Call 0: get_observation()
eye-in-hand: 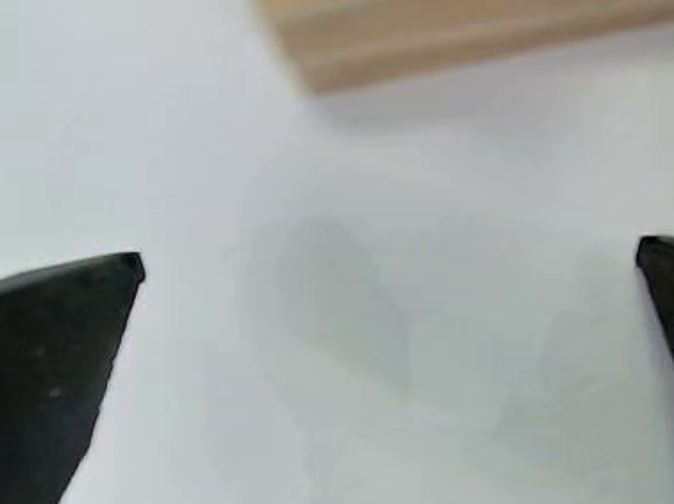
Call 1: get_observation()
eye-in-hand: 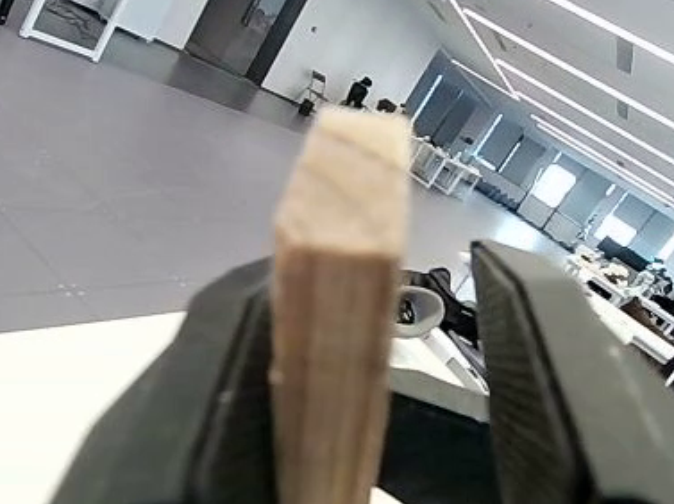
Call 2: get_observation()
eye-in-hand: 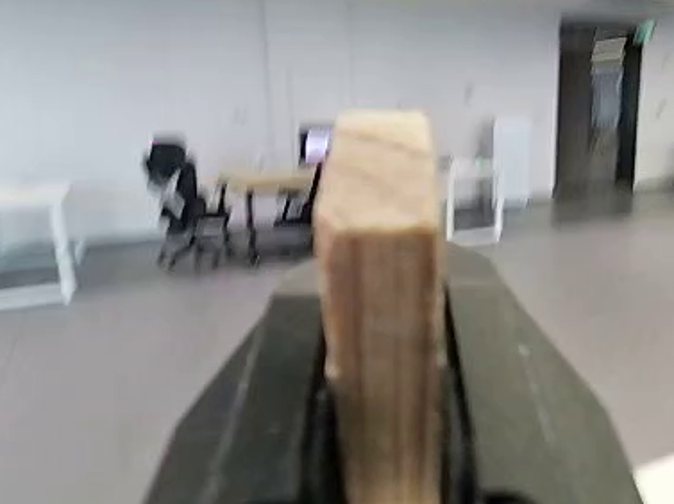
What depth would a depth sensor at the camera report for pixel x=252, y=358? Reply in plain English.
7.0 centimeters from the camera.
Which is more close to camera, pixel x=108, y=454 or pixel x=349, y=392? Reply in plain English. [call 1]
Pixel x=108, y=454.
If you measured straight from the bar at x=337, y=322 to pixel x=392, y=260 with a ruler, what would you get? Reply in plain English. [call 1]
About 1.2 centimeters, straight-line.
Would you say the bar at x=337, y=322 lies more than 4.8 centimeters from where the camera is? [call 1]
yes
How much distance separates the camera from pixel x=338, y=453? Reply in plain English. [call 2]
Estimated at 7.1 centimeters.
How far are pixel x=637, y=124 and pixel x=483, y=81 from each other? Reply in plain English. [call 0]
It comes to 3.3 centimeters.
